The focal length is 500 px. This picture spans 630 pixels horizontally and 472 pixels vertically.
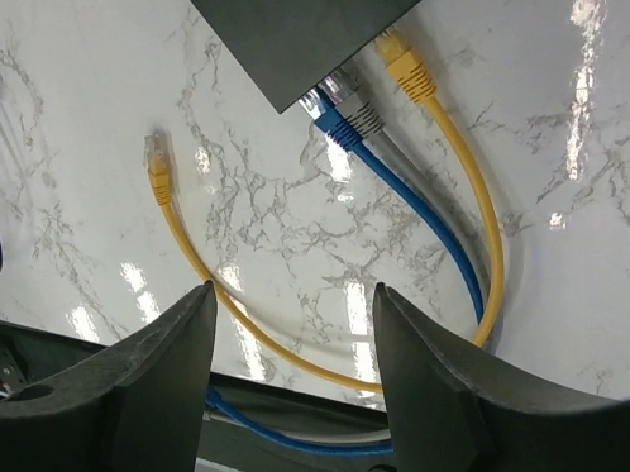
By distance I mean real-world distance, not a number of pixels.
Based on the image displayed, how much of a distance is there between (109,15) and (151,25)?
0.089 ft

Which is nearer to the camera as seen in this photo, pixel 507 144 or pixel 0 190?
pixel 507 144

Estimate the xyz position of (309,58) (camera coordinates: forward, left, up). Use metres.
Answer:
(0.209, 0.003, 0.075)

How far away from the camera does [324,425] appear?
38.1 cm

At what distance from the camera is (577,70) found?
0.652 feet

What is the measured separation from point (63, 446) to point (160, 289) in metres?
0.330

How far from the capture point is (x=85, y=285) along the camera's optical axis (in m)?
0.407

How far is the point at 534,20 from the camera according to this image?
0.195 metres

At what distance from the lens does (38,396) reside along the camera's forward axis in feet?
0.228

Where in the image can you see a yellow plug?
[405,61]

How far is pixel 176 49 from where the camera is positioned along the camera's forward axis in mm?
258

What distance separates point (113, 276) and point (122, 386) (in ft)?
1.103

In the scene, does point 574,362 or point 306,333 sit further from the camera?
point 306,333

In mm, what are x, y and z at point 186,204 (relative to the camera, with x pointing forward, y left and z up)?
(315, 83, 20)

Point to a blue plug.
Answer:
[330,127]

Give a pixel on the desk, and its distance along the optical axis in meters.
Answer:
[605, 177], 0.217 meters

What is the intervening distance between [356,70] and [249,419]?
0.303 metres

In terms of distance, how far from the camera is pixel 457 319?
286 millimetres

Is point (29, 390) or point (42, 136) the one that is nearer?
point (29, 390)

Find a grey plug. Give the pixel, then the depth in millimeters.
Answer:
[358, 114], 225 millimeters

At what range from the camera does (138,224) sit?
13.47 inches
